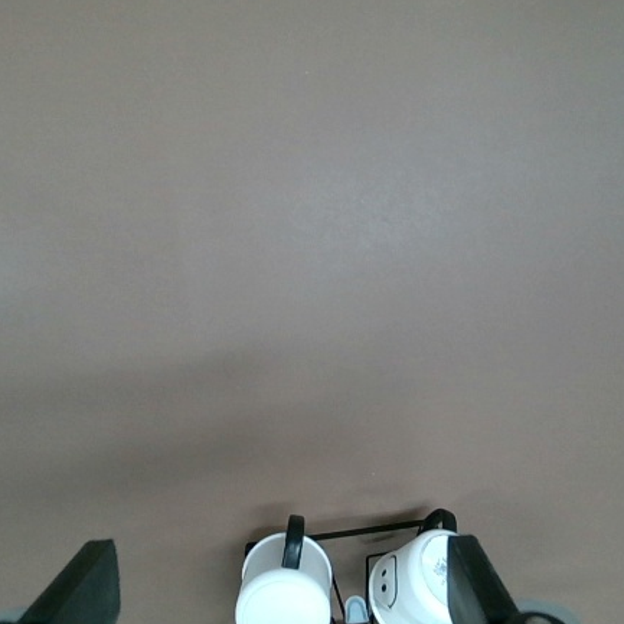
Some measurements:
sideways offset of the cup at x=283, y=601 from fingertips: Left 20 millimeters
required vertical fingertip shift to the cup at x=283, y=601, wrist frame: Down 210 millimeters
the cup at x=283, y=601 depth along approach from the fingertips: 314 millimeters
